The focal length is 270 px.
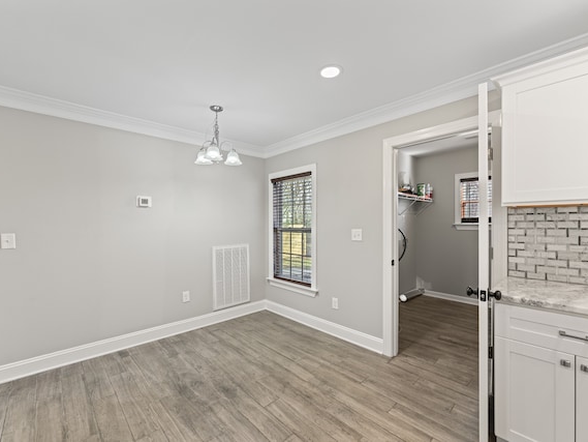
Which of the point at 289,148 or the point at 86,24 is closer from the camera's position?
the point at 86,24

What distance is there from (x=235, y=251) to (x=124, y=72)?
2.41 m

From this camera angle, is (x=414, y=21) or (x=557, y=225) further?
(x=557, y=225)

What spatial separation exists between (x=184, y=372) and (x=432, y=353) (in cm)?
242

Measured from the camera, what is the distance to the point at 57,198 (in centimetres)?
247

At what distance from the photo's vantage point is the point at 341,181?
315 cm

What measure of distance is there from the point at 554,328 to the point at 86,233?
3.63 metres

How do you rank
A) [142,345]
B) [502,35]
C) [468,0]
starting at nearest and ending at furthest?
[468,0], [502,35], [142,345]

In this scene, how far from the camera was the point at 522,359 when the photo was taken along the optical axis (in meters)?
1.50

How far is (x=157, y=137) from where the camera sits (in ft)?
10.2

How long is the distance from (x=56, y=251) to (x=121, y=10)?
7.23 feet

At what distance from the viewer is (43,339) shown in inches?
94.3

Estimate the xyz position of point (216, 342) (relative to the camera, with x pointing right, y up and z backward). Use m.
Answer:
(-0.88, -1.36, -3.01)

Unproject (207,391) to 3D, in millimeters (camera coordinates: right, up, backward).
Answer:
(-698, -1364, -2135)

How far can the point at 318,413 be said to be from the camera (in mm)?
1900

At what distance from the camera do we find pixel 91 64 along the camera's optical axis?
1.88m

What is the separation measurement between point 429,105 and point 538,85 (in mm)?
886

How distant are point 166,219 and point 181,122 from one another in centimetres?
114

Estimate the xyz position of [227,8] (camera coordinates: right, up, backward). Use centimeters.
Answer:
(-35, 112, -141)

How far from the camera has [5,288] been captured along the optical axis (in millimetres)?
2230

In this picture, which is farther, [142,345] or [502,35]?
[142,345]

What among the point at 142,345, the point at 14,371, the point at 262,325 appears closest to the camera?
the point at 14,371

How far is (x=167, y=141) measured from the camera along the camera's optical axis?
3190 millimetres
